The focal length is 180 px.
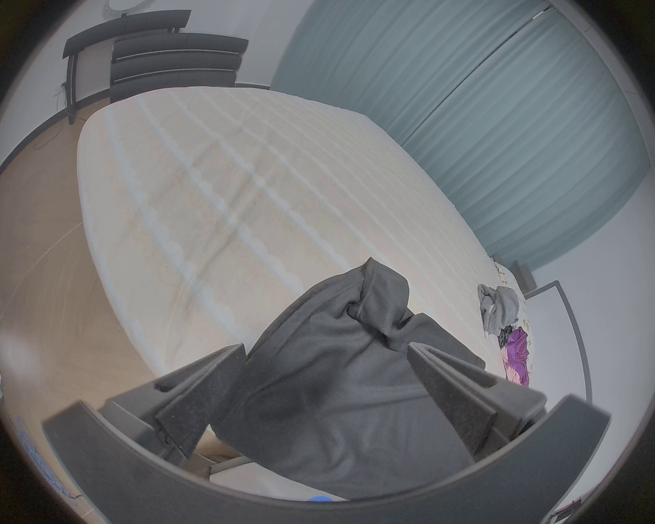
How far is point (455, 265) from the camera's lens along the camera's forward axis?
0.49 metres

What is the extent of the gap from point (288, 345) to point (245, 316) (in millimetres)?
49

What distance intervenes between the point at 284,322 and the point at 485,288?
0.73m

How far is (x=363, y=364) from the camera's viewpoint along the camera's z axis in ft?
0.60

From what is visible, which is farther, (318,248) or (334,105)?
(334,105)

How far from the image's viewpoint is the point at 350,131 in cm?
59.3

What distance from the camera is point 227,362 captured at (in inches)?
2.93

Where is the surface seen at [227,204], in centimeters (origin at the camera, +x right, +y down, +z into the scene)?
(-12.3, -7.0, 19.5)

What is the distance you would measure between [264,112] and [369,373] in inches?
22.66

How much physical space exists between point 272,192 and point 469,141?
158.8 cm

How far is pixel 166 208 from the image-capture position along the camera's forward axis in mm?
152

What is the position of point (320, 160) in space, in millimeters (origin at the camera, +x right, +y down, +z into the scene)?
(-13, -222, 354)

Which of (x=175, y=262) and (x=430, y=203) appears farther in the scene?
(x=430, y=203)

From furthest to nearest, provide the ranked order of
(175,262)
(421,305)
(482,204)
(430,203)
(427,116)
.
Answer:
(482,204)
(427,116)
(430,203)
(421,305)
(175,262)

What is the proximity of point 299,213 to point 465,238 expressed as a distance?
3.018 ft

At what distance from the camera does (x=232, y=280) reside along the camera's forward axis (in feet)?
0.53

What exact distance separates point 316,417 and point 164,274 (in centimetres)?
19.6

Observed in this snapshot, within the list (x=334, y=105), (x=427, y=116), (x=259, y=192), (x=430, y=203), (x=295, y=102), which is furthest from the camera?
(x=334, y=105)

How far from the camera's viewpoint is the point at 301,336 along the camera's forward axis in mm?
166

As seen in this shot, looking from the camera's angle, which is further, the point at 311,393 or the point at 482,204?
the point at 482,204

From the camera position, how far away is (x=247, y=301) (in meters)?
0.16

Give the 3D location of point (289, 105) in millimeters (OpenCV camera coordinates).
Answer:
(-121, -511, 454)

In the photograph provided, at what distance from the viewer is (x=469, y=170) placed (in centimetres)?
106.5
